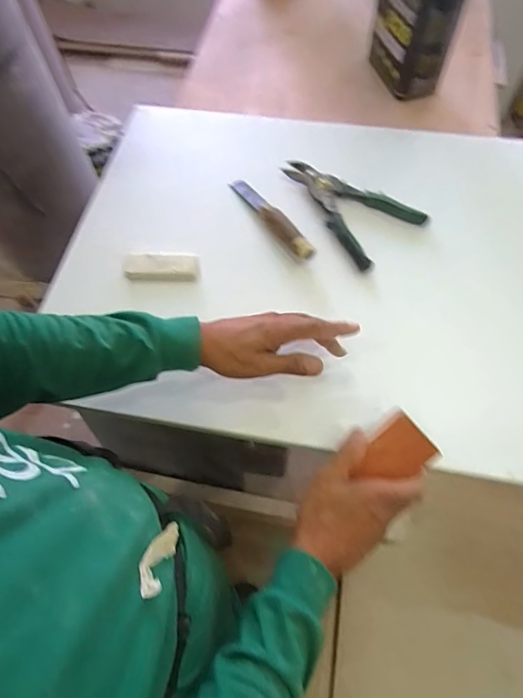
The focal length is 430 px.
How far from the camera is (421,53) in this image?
784mm

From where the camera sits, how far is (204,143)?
749mm

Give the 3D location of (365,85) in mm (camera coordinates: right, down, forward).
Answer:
(213, -541, 893)

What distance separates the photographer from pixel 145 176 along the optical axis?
29.83 inches

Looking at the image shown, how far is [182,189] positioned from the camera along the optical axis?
740 millimetres

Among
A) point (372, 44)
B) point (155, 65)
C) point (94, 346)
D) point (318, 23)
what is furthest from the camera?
point (155, 65)

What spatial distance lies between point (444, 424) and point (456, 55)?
0.722 metres

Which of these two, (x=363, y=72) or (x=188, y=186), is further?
(x=363, y=72)

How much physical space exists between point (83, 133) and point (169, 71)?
2.255ft

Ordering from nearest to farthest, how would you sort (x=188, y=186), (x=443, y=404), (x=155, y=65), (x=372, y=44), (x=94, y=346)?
(x=94, y=346) → (x=443, y=404) → (x=188, y=186) → (x=372, y=44) → (x=155, y=65)

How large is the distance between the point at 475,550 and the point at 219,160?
52.76 inches

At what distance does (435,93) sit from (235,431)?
30.80 inches

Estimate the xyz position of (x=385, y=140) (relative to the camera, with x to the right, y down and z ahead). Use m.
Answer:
(0.219, -0.369, 0.770)

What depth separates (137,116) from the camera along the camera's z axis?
828mm

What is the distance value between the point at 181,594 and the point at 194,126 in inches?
28.31

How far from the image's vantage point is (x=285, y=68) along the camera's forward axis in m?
0.890

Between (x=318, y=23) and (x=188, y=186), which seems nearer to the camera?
(x=188, y=186)

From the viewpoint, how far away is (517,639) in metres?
1.208

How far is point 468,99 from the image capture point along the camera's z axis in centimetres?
88.3

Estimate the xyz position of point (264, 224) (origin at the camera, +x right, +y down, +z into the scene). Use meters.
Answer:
(0.005, -0.199, 0.697)

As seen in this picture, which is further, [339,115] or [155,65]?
[155,65]

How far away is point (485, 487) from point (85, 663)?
4.745 feet

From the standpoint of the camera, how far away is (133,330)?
1.513 ft
